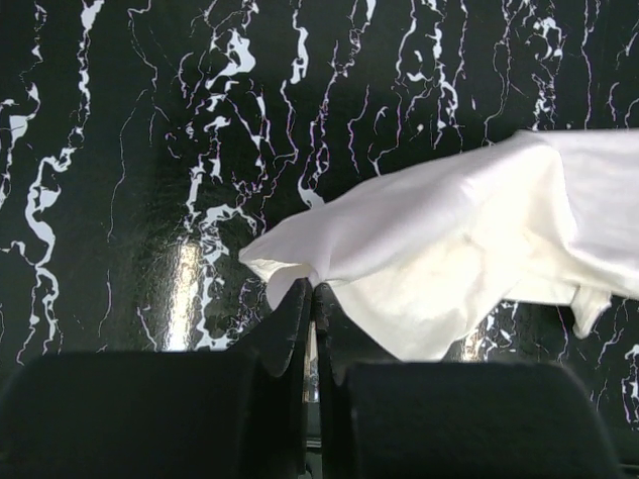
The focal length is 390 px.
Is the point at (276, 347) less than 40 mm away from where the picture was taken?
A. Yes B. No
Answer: B. No
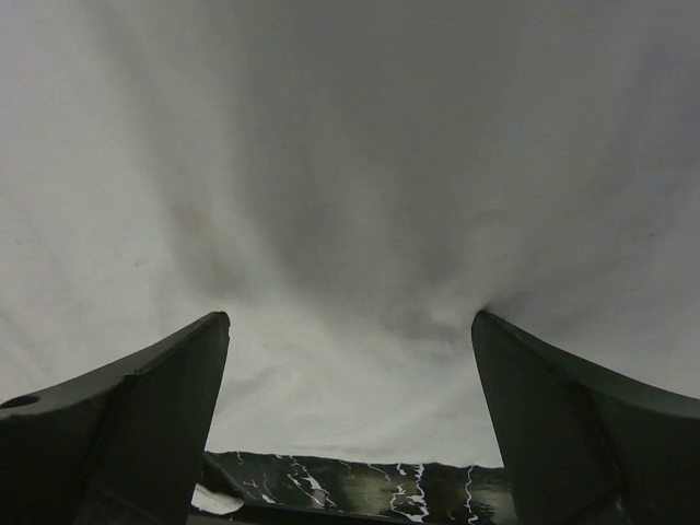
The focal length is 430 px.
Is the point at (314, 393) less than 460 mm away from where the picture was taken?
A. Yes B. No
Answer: A. Yes
